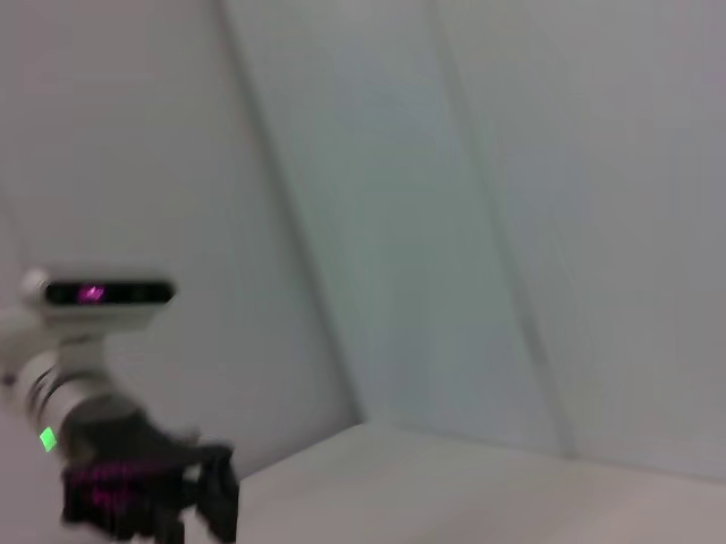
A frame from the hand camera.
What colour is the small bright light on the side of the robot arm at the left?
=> The small light on the side of the arm is green.
I need the actual distance from the spot at pixel <466, 288> to the spot at pixel <329, 237>, not the on-screen one.
=> about 26.4 centimetres
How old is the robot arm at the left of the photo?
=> I can't tell how old the robot arm is from a photo.
Please report the distance between the lens and the spot at pixel <466, 288>.
=> about 82.2 centimetres
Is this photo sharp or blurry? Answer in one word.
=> Blurry
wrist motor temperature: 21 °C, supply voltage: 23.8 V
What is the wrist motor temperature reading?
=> The wrist motor temperature reads 21 °C.
From this vantage point, how far off is the spot at pixel <315, 447>?
=> about 101.7 centimetres
